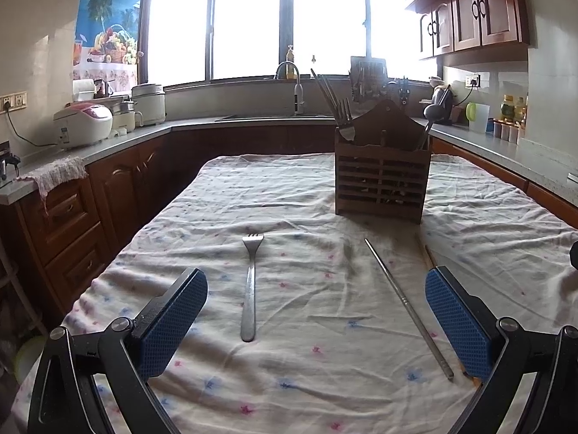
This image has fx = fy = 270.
Input: So to get the thin metal chopstick seen at (447, 369) to the sink tap seen at (299, 104), are we moving it closer to the camera or farther from the camera?
Output: farther
Input: When the thin metal chopstick seen at (447, 369) is moved to the fork seen at (251, 241), does it go right or left in the photo?
Output: left
Input: Find the wooden slatted utensil holder seen at (382, 176) in the image. Is the fork seen at (251, 241) to the right or left of it?
Output: left
Input: Direction check: does moving the sink tap seen at (299, 104) to the thin metal chopstick seen at (447, 369) mean going left or right in the image?
Output: right
Input: Ignoring horizontal offset, is the fork seen at (251, 241) down or up from the sink tap seen at (299, 104) in the frame?
Output: down
